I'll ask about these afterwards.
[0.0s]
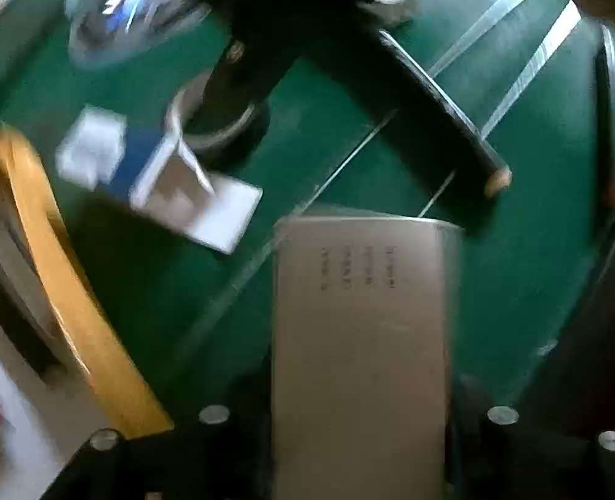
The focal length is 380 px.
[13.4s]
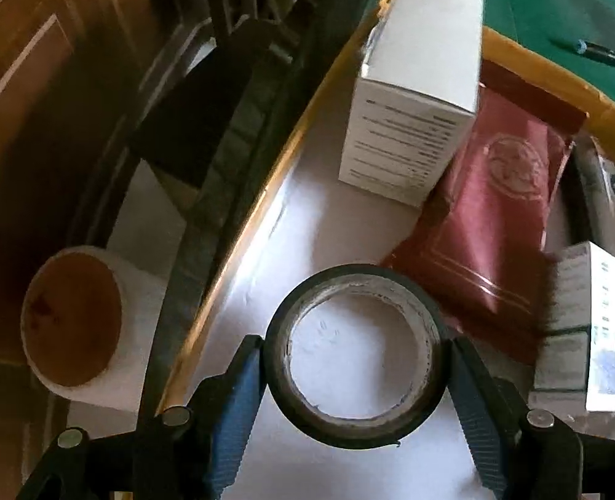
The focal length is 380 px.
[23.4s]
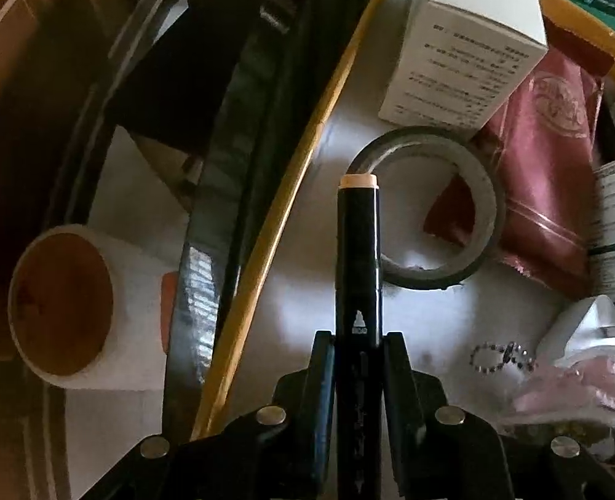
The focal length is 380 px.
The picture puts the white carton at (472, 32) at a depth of 10 centimeters.
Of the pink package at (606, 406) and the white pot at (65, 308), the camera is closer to the pink package.
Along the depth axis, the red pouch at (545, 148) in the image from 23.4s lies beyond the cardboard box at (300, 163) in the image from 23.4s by 3 centimeters.
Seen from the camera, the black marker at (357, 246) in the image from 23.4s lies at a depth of 11 centimeters.
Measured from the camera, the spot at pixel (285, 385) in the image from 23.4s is 10 centimeters away.
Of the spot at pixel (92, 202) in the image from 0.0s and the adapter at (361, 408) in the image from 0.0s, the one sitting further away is the spot at pixel (92, 202) in the image from 0.0s.
